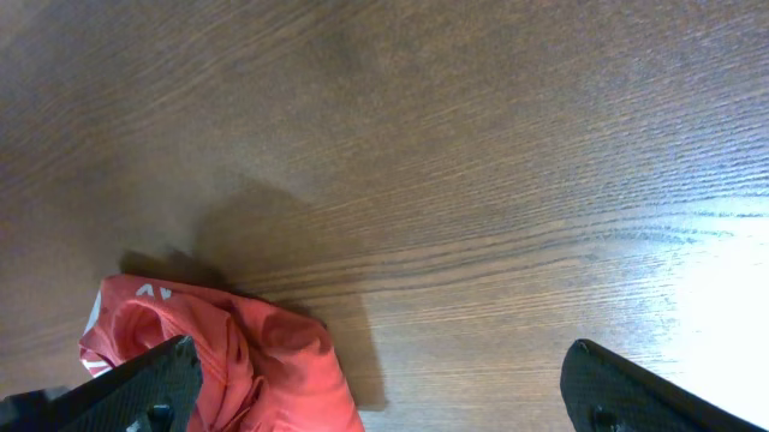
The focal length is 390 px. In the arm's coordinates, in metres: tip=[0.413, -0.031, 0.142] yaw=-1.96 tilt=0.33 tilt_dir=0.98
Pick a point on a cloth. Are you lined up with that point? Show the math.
Cloth: at (273, 389)
Going straight down, the gripper lands at: (465, 187)
Gap right in the image ≈ -0.120 m
Gap up in the image ≈ -0.154 m
Image right, in the arm's axes = (cos(yaw), sin(yaw)) = (cos(-1.96), sin(-1.96)) = (-0.379, -0.925)
Image up, in the arm's axes = (-sin(yaw), cos(yaw)) = (0.925, -0.379)
Move = gap right × image right + gap up × image up = -0.120 × (-0.379, -0.925) + (-0.154) × (0.925, -0.379) = (-0.097, 0.169) m
Target = tip + move = (0.413, -0.031) + (-0.097, 0.169) = (0.316, 0.138) m
Length of the move = √((-0.097)² + 0.169²) = 0.195 m
Lined up (within 0.02 m)? 0.195 ≥ 0.02, so no
